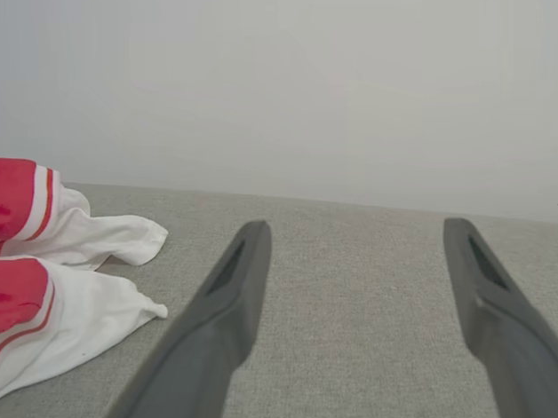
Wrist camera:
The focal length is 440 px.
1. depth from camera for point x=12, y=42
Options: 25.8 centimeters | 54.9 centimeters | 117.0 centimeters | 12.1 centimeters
54.9 centimeters
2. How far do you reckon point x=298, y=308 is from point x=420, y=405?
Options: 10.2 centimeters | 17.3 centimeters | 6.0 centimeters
10.2 centimeters
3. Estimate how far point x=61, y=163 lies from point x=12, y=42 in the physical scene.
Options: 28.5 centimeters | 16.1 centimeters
16.1 centimeters
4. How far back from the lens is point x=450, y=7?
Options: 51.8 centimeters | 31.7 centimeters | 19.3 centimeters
51.8 centimeters
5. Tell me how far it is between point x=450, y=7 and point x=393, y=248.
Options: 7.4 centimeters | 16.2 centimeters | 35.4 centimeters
35.4 centimeters
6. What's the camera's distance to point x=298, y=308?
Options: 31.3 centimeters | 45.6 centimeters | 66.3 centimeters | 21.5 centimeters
31.3 centimeters
